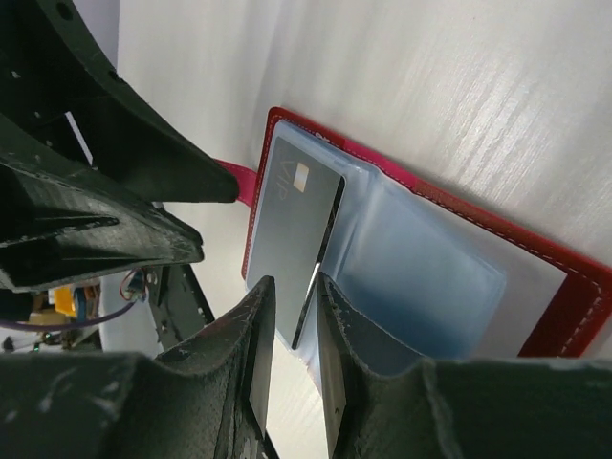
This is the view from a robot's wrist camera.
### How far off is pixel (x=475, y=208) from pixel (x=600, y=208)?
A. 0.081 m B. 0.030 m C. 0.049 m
B.

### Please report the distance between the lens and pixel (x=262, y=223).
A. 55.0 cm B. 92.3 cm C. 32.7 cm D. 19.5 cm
D.

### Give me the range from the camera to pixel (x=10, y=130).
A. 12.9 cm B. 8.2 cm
A.

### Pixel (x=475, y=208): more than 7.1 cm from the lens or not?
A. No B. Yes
B.

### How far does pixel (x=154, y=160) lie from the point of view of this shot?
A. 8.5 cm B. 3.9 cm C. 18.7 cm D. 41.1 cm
C.

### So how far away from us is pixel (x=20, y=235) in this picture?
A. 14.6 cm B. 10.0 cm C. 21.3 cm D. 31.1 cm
A.

